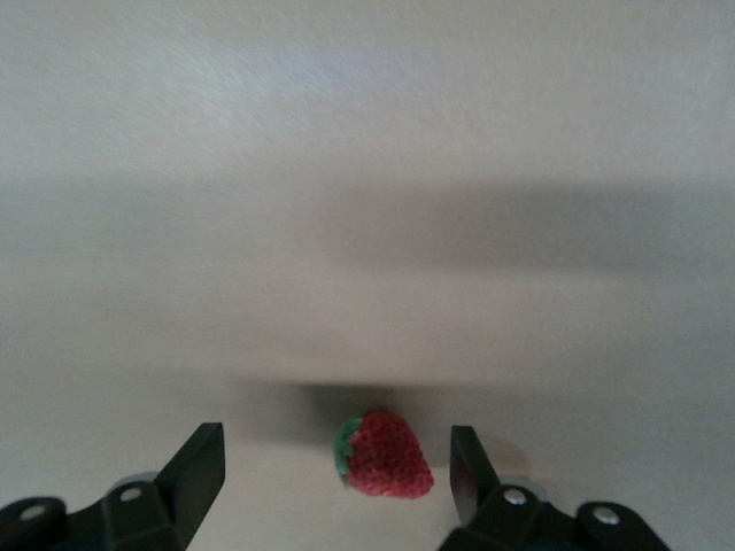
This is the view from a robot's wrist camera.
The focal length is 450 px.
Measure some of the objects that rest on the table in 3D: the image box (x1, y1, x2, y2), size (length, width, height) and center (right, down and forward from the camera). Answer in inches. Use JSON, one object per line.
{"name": "red strawberry", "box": [334, 411, 434, 498], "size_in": [1.5, 0.9, 1.2], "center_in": [0.3, 2.6, 6.7]}

